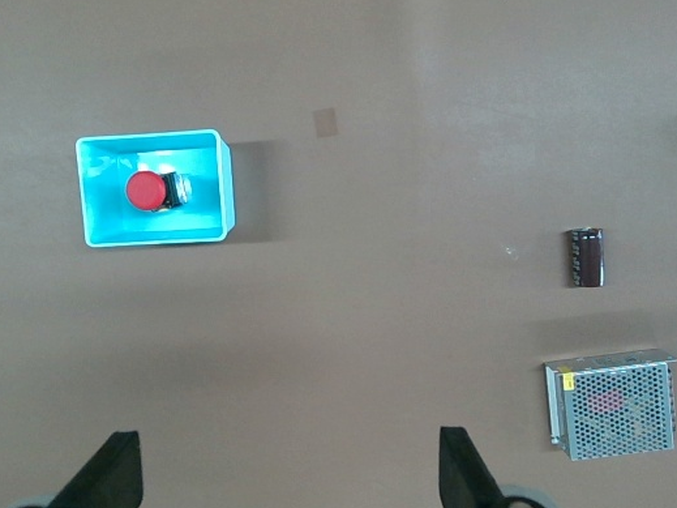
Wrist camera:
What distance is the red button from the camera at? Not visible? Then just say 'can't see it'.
Roughly 48.4 centimetres.
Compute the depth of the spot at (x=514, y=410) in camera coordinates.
Roughly 57.9 centimetres.
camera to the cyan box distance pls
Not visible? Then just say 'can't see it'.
Roughly 49.3 centimetres.
